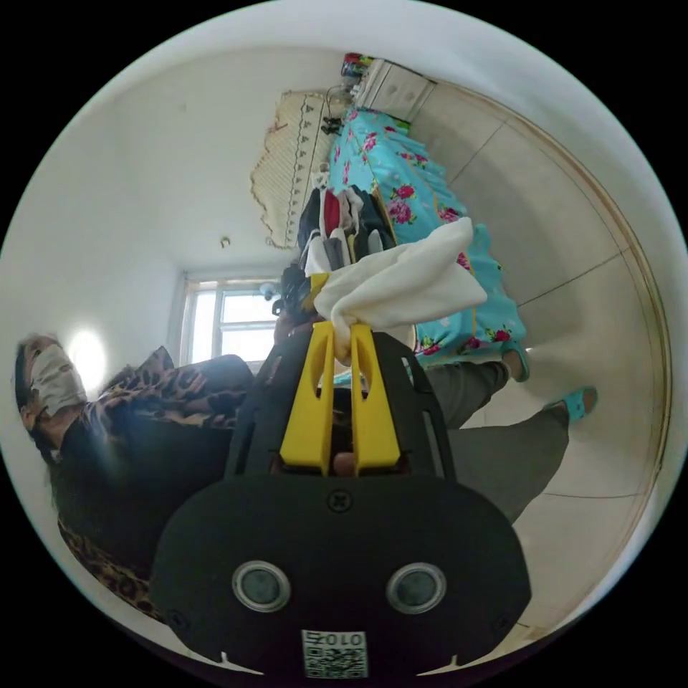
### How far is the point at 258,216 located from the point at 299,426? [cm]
294.6 cm

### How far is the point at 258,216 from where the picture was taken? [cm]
213.6 cm

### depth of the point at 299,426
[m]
0.068 m

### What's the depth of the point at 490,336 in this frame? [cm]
42.9 cm

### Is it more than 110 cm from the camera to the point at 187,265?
yes

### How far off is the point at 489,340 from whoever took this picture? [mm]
429 mm

